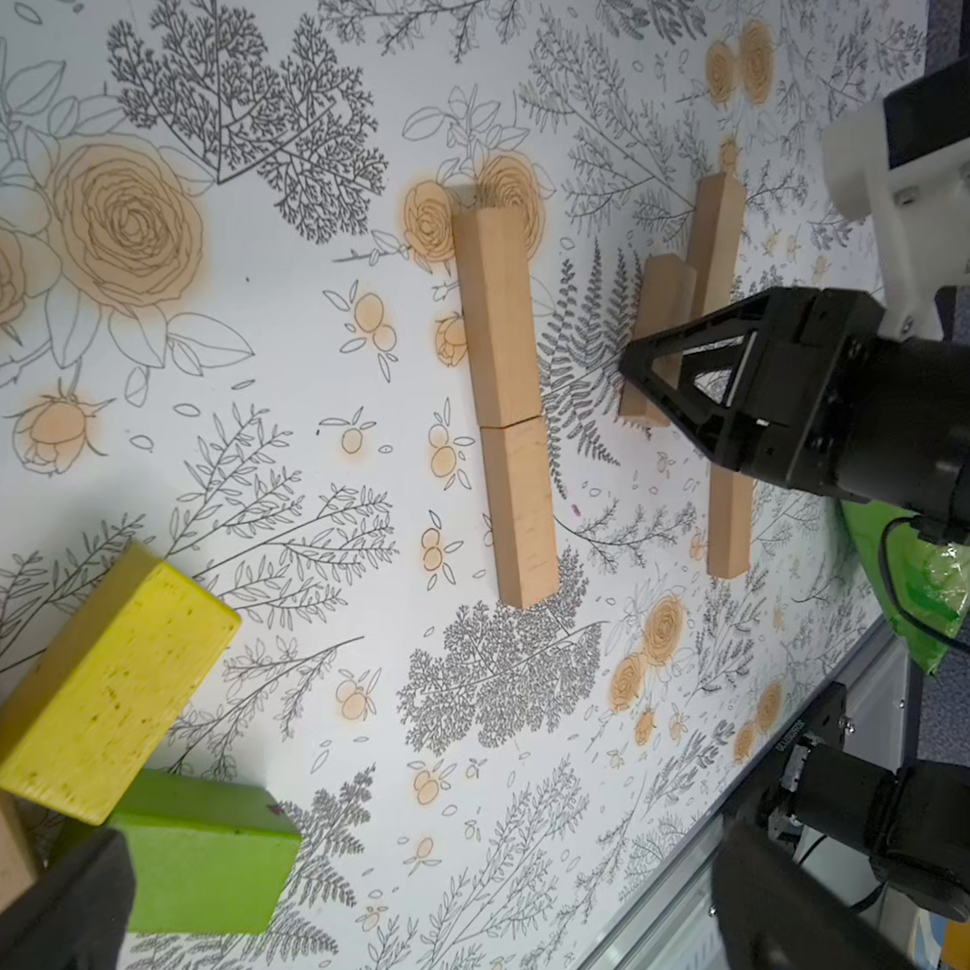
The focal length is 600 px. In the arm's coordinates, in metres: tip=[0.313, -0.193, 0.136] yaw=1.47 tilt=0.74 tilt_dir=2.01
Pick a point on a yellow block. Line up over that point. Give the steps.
Yellow block: pixel (114, 670)
Spot straight below the gripper: (216, 683)
Error right in the picture: about -0.025 m
Error up in the picture: about 0.010 m
Picture right, in the arm's axes = (cos(yaw), sin(yaw)) = (cos(1.47), sin(1.47)) = (0.101, 0.995)
Picture up, in the arm's axes = (-sin(yaw), cos(yaw)) = (-0.995, 0.101)
Move = error right * picture right + error up * picture up = -0.025 * (0.101, 0.995) + 0.010 * (-0.995, 0.101) = (-0.012, -0.024) m
Target = tip + move = (0.313, -0.193) + (-0.012, -0.024) = (0.301, -0.217) m
Length of the move = sqrt((-0.012)^2 + (-0.024)^2) = 0.027 m
Already lined up (within 0.02 m)? 0.027 >= 0.02, so no
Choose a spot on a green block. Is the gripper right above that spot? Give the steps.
Green block: pixel (198, 853)
Spot straight below the gripper: (216, 683)
Error right in the picture: about -0.007 m
Error up in the picture: about -0.045 m
Picture right, in the arm's axes = (cos(yaw), sin(yaw)) = (cos(1.47), sin(1.47)) = (0.101, 0.995)
Picture up, in the arm's axes = (-sin(yaw), cos(yaw)) = (-0.995, 0.101)
Move = error right * picture right + error up * picture up = -0.007 * (0.101, 0.995) + (-0.045) * (-0.995, 0.101) = (0.044, -0.012) m
Target = tip + move = (0.313, -0.193) + (0.044, -0.012) = (0.357, -0.205) m
Length of the move = sqrt(0.044^2 + (-0.012)^2) = 0.046 m
Lined up (within 0.02 m)? 0.046 >= 0.02, so no
